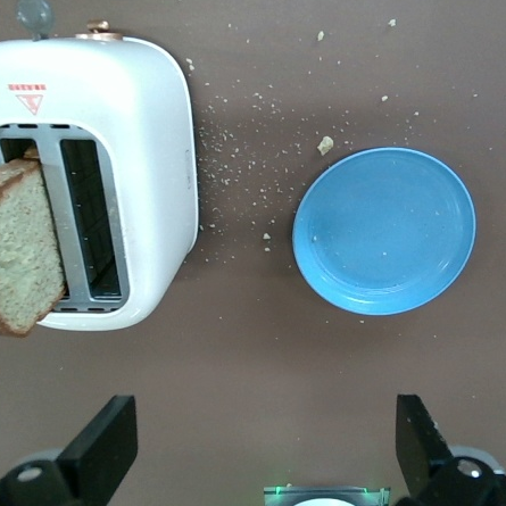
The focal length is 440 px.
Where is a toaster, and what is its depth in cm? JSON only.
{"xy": [96, 101], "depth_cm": 28.8}
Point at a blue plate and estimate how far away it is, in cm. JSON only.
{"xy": [384, 227], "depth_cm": 49.4}
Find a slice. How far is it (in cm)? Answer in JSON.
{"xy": [5, 264], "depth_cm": 27.9}
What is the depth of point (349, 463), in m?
0.653
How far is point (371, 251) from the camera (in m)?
0.506
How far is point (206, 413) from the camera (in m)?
0.613
